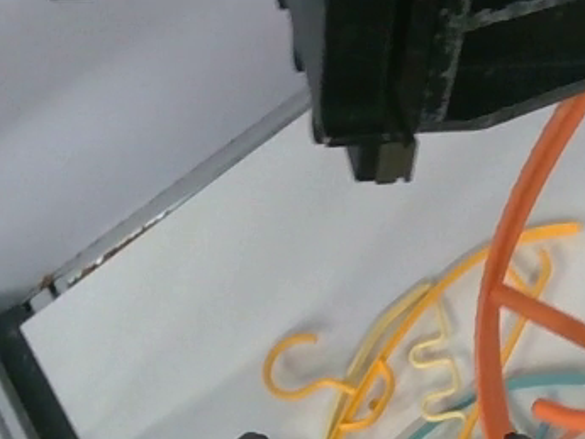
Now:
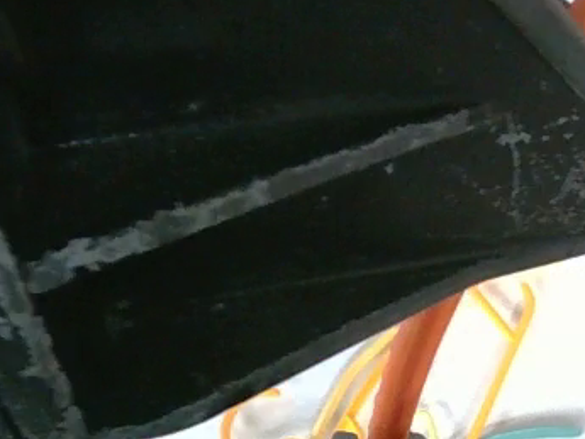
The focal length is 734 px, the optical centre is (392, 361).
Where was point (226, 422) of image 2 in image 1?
[267, 364]
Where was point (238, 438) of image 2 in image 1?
[277, 378]
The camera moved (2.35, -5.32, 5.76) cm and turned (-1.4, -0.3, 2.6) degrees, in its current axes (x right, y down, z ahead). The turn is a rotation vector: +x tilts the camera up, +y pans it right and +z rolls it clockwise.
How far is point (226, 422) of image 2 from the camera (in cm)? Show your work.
Match in image 1: (267, 364)
Lens distortion: small
Corrected for the turn = (267, 364) rotated by (1.4, 0.3, -2.6) degrees = (271, 352)
Disparity in y = 352 - 422 = -70 px
Pixels from centre = 352 - 361 = -9 px
Depth = (focal length * move down - pixels from centre * move ahead) / disparity = (734 * (-5.32) - (-9) * 5.76) / (-70) = (-3904.88 - (-51.84)) / (-70) = -3853.04 / (-70) = 55.0 cm
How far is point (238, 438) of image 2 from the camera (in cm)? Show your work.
Match in image 1: (277, 378)
Lens distortion: small
Corrected for the turn = (277, 378) rotated by (1.4, 0.3, -2.6) degrees = (281, 365)
Disparity in y = 365 - 438 = -73 px
Pixels from centre = 365 - 361 = 4 px
Depth = (focal length * move down - pixels from centre * move ahead) / disparity = (734 * (-5.32) - 4 * 5.76) / (-73) = (-3904.88 - 23.04) / (-73) = -3927.92 / (-73) = 53.8 cm
